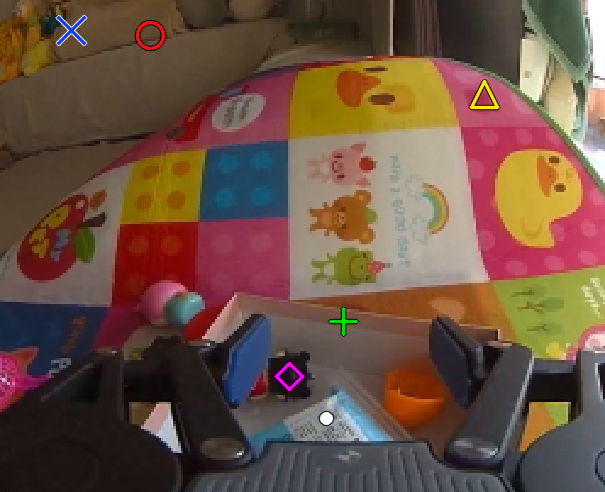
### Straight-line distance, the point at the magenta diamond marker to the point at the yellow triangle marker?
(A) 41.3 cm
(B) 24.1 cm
A

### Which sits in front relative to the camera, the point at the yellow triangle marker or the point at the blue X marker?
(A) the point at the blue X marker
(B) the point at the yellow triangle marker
B

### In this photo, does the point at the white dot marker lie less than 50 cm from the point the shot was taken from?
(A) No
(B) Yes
B

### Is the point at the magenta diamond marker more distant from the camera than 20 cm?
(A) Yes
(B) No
A

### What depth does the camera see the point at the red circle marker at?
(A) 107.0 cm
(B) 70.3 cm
A

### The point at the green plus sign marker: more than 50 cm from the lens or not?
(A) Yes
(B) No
B

